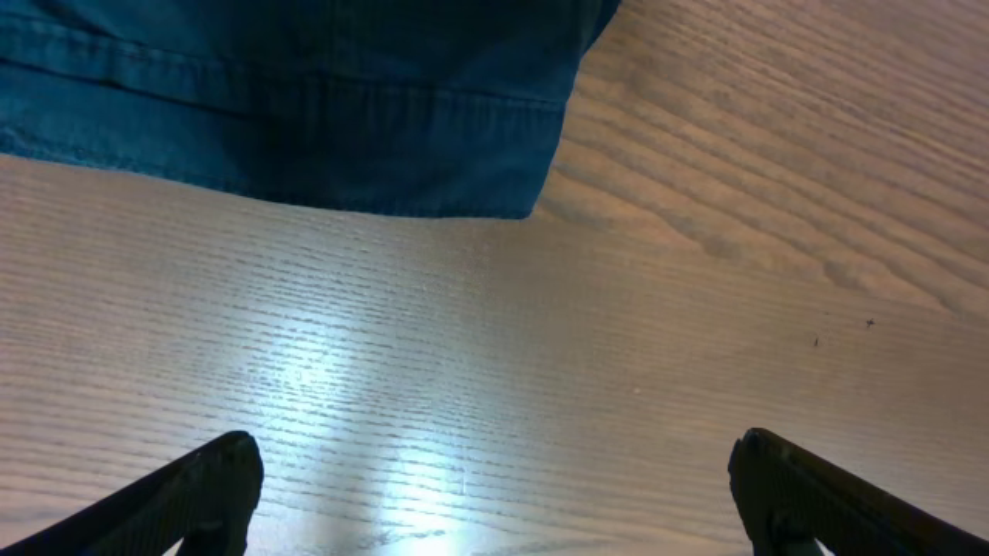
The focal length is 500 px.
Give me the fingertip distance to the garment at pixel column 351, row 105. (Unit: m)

0.104 meters

